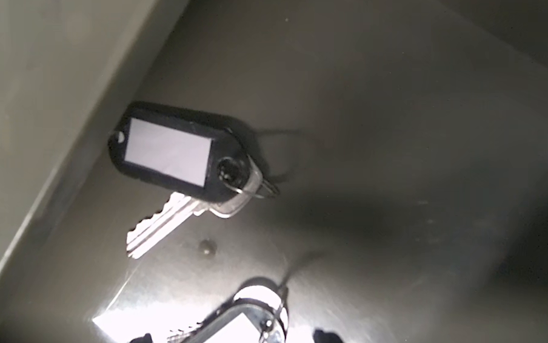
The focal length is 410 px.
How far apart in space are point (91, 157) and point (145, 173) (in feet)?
0.17

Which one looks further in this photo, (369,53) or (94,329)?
(94,329)

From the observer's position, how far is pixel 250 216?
5.37 inches

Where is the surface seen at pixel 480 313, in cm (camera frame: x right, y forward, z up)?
(5.9, 13.4, -3.7)

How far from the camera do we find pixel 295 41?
127 millimetres

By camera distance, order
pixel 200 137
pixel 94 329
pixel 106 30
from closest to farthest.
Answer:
pixel 106 30
pixel 200 137
pixel 94 329

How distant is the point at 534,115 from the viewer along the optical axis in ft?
0.41

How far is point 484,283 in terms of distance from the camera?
133 mm

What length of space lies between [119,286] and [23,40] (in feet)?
0.32

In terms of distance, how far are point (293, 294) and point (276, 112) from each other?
2.17 inches

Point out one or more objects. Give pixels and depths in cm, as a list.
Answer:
- drawer floor (410, 93): 12.7 cm
- black tag (180, 157): 12.6 cm

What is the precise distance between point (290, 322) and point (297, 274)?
0.01m

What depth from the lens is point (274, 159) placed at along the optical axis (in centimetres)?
13.3

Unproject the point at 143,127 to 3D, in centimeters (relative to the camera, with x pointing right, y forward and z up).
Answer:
(-4.2, 12.6, 1.3)

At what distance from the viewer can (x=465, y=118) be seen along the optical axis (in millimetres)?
127

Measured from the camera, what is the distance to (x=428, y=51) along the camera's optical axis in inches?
4.91

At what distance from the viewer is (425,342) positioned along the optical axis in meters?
0.14
